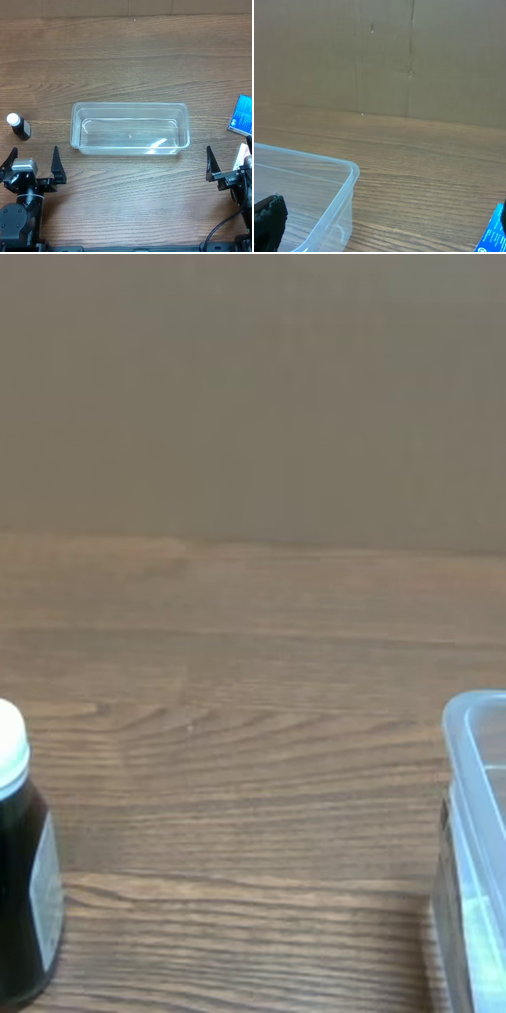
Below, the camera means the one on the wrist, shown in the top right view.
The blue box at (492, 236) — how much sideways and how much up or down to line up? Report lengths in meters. right: 0.120, then down: 0.160
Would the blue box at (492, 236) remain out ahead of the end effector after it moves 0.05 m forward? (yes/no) yes
